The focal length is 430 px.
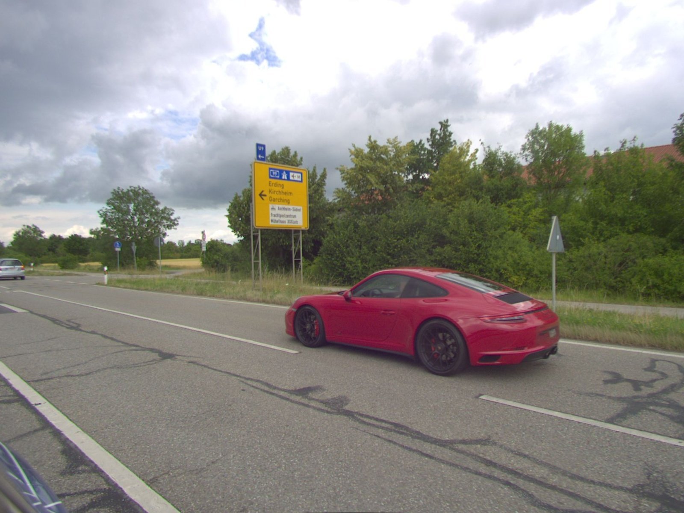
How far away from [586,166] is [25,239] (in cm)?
7715

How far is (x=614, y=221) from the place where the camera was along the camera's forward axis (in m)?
15.8

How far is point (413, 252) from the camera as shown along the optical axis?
62.3 ft

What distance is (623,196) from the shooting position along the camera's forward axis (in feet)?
52.1

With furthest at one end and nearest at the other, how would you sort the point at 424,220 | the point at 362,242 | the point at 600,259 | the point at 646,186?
the point at 362,242
the point at 424,220
the point at 646,186
the point at 600,259

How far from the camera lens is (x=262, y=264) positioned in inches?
1092

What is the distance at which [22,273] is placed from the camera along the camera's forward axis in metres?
29.9

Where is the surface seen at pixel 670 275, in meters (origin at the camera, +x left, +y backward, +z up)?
(-9.80, -12.40, -0.57)

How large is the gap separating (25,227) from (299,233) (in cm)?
6204

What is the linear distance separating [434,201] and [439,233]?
3.54 meters

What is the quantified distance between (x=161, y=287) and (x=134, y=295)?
8.31 feet

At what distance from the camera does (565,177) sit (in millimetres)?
20376

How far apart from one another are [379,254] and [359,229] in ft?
8.38

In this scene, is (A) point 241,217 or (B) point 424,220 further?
(A) point 241,217

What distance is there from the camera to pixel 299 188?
1701 centimetres

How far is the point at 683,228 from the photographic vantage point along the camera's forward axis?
15195 millimetres

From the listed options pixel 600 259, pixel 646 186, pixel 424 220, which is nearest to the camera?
pixel 600 259

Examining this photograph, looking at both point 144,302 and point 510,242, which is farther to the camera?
point 510,242

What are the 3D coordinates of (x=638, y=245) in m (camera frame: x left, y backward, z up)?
(-9.73, -13.66, 0.36)

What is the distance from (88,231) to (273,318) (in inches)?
1633

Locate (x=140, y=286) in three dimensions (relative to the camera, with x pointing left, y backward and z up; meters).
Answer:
(9.62, -20.74, -1.40)

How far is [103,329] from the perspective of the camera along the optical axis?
8995 millimetres
